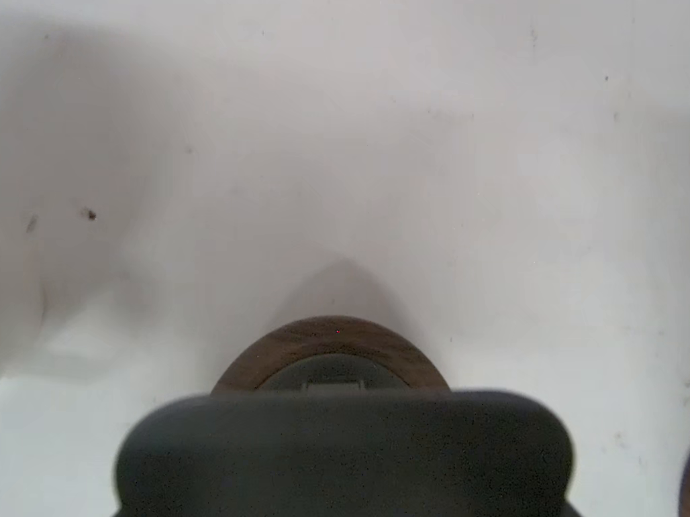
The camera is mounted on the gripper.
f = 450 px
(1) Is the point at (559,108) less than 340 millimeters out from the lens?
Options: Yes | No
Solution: Yes
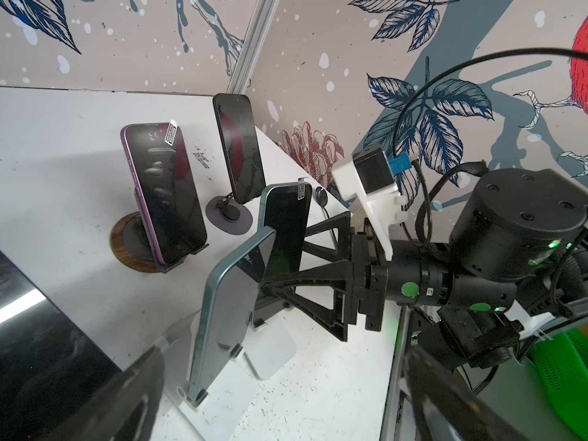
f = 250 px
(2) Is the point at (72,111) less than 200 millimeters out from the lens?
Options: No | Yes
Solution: No
